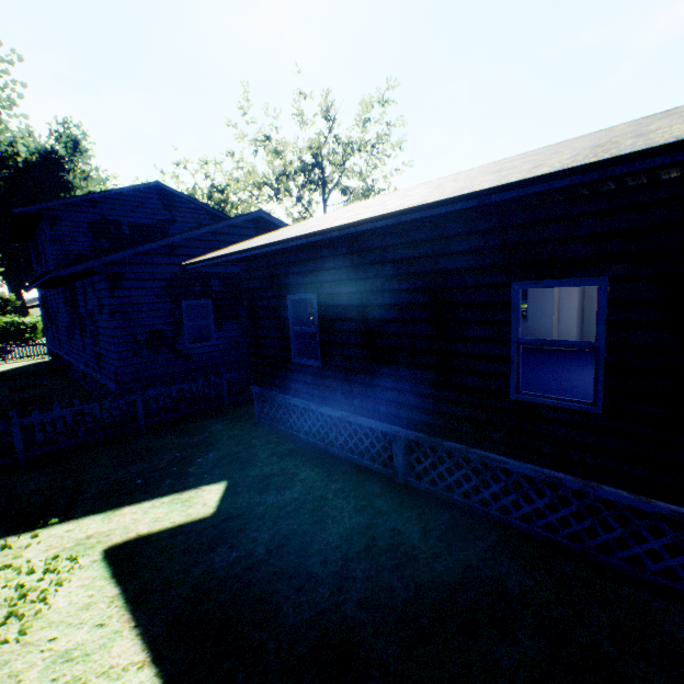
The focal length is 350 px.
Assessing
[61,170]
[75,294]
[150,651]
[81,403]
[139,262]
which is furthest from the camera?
[61,170]

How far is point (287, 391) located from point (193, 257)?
637cm

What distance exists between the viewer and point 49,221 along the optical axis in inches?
664

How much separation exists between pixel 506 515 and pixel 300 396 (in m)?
4.83

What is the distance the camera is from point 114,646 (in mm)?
3710

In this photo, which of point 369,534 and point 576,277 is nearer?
point 576,277

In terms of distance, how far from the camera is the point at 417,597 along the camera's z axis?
4.08 m

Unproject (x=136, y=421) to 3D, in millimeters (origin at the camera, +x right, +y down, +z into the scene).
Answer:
(-6286, 2430, 10757)

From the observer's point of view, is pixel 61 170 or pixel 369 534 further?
pixel 61 170

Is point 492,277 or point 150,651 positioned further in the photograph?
point 492,277

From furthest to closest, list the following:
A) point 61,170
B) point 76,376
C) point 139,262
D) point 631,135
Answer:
point 61,170, point 76,376, point 139,262, point 631,135

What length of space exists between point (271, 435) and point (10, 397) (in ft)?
43.3

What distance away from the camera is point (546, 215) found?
4.26 m

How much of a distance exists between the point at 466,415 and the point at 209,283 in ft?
33.1

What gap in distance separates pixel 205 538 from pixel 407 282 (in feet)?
16.7

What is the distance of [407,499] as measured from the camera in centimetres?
600

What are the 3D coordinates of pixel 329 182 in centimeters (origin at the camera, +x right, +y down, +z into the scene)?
(-122, -1562, 3434)

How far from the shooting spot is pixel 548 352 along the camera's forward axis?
12.7 m

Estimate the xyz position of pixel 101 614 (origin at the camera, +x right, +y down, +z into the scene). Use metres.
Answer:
(-2.80, 3.18, 4.10)

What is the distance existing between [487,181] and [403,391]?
3487 millimetres

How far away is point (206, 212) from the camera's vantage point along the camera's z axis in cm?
2211

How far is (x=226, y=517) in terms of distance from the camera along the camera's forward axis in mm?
5769

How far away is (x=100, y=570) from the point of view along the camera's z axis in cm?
478
